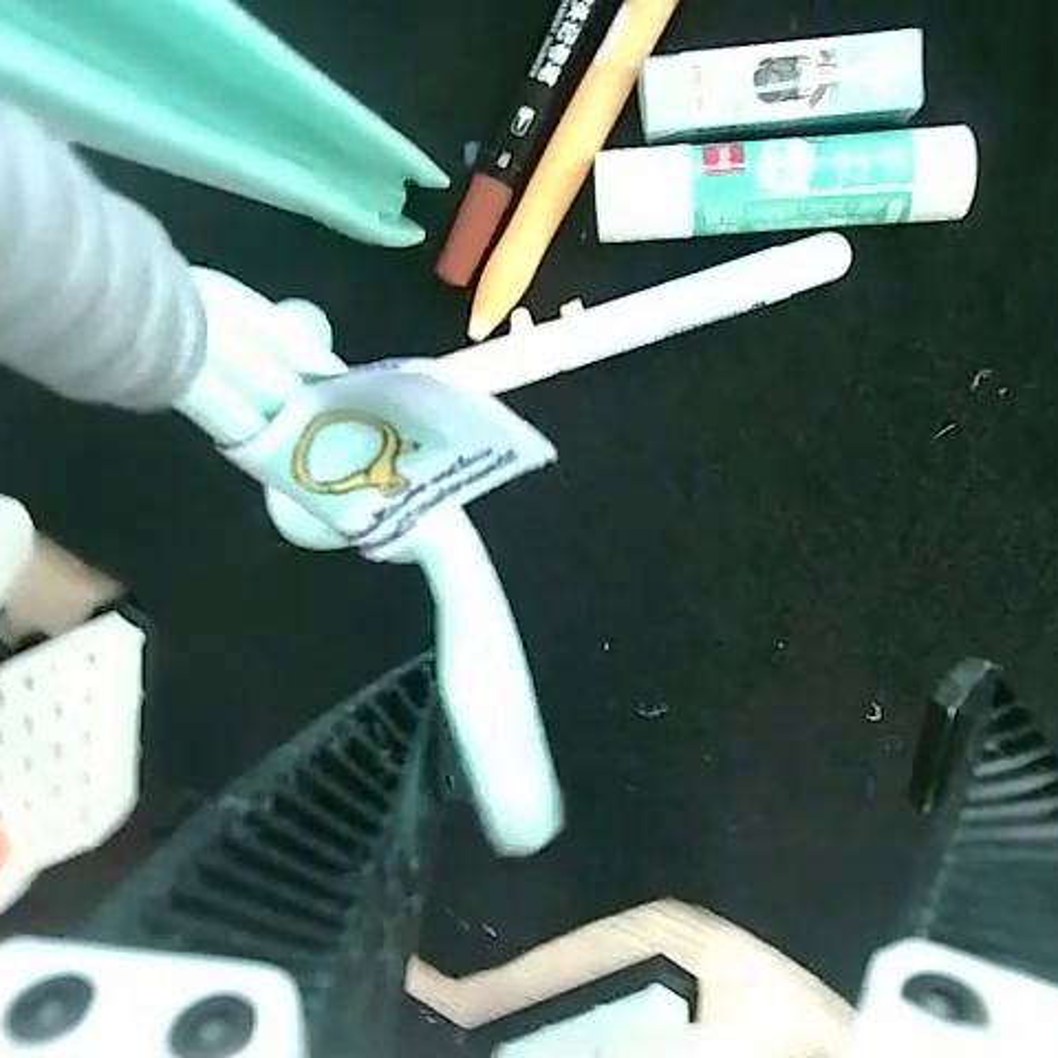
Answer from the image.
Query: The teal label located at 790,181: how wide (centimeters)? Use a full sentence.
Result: To fit around the teal label located at 790,181, the fingers should spread 1.9 centimeters.
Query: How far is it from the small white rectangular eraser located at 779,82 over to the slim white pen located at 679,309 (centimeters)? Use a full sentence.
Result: The straight-line distance between the small white rectangular eraser located at 779,82 and the slim white pen located at 679,309 is 5.7 centimeters.
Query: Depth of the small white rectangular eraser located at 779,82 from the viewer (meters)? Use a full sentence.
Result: Along the camera's viewing axis, the small white rectangular eraser located at 779,82 is 0.231 meters out.
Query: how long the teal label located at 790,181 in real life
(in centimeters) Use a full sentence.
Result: The overall length of the teal label located at 790,181 works out to 5.0 centimeters.
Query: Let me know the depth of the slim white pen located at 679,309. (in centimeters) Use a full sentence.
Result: Seen from the camera, the slim white pen located at 679,309 lies at a depth of 23.1 centimeters.
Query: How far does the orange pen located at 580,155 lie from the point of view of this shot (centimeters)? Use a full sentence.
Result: Looking through the camera, the orange pen located at 580,155 is about 23.9 centimeters away.
